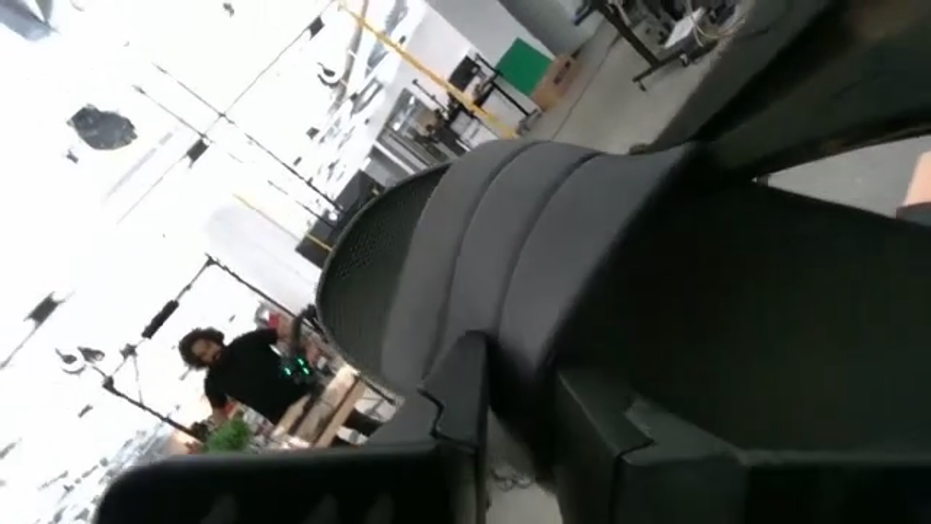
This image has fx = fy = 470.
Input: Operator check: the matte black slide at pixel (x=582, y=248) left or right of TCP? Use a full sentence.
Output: From the hand's current position, the matte black slide at pixel (x=582, y=248) is to the right.
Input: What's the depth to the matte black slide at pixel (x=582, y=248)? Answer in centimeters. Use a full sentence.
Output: From where the picture was taken, the matte black slide at pixel (x=582, y=248) is about 9.1 cm away.
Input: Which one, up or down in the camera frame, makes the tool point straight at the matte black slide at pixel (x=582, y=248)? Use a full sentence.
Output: In this camera frame, the fingers aim at the matte black slide at pixel (x=582, y=248) once they move up.
